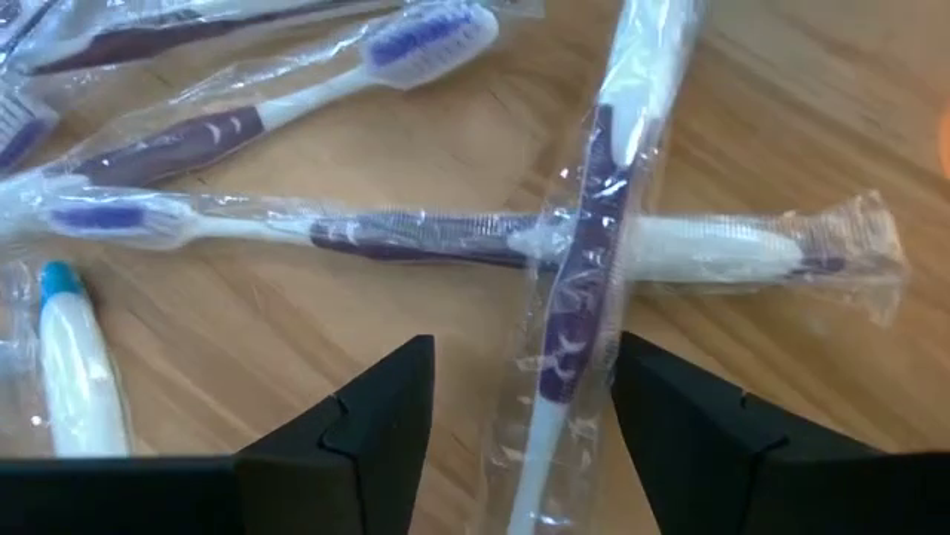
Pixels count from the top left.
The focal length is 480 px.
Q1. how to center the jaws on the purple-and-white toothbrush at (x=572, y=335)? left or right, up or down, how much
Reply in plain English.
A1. About 0.007 m right and 0.008 m up.

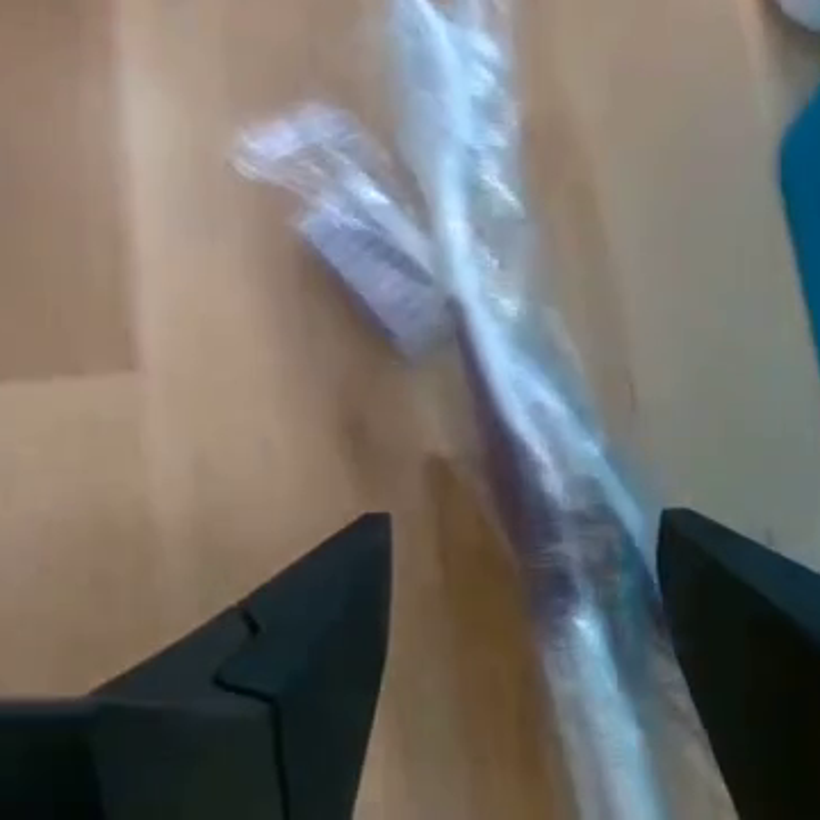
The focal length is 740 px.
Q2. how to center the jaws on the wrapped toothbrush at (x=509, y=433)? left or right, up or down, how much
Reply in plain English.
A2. About 0.003 m left and 0.006 m up.

